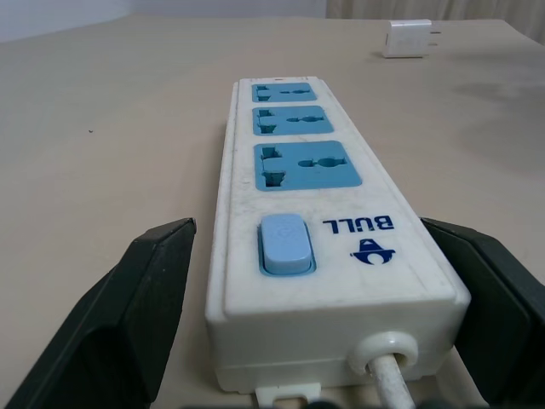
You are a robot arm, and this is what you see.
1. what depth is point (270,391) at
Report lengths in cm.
8.5
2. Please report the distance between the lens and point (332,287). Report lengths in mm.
71
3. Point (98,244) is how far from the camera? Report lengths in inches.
5.2
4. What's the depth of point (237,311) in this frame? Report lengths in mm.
68
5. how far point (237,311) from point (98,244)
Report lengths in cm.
8.8
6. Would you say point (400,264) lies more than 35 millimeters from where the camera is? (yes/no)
yes
